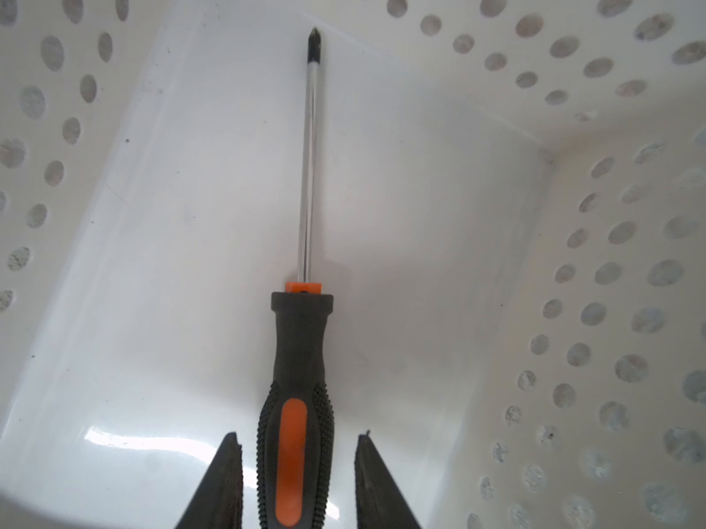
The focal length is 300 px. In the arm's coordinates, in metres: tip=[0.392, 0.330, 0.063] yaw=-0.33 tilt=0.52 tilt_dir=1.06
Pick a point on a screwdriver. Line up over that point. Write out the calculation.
Screwdriver: pixel (299, 348)
Spot straight below the gripper: (326, 422)
Gap right in the picture ≈ -0.011 m
Gap up in the picture ≈ 0.025 m
Picture right, in the arm's axes = (cos(yaw), sin(yaw)) = (cos(-0.33), sin(-0.33)) = (0.946, -0.324)
Picture up, in the arm's axes = (-sin(yaw), cos(yaw)) = (0.324, 0.946)
Move = gap right × picture right + gap up × picture up = -0.011 × (0.946, -0.324) + 0.025 × (0.324, 0.946) = (-0.002, 0.027) m
New position = tip + move = (0.392, 0.330) + (-0.002, 0.027) = (0.390, 0.357) m
Distance to move = √((-0.002)² + 0.027²) = 0.027 m
Already lined up (within 0.02 m)? 0.027 ≥ 0.02, so no
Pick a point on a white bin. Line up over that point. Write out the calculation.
White bin: pixel (16, 151)
Spot straight below the gripper: (326, 422)
Gap right in the picture ≈ -0.097 m
Gap up in the picture ≈ 0.084 m
Picture right, in the arm's axes = (cos(yaw), sin(yaw)) = (cos(-0.33), sin(-0.33)) = (0.946, -0.324)
Picture up, in the arm's axes = (-sin(yaw), cos(yaw)) = (0.324, 0.946)
Move = gap right × picture right + gap up × picture up = -0.097 × (0.946, -0.324) + 0.084 × (0.324, 0.946) = (-0.065, 0.111) m
New position = tip + move = (0.392, 0.330) + (-0.065, 0.111) = (0.327, 0.441) m
Distance to move = √((-0.065)² + 0.111²) = 0.129 m
Already lined up (within 0.02 m)? 0.129 ≥ 0.02, so no
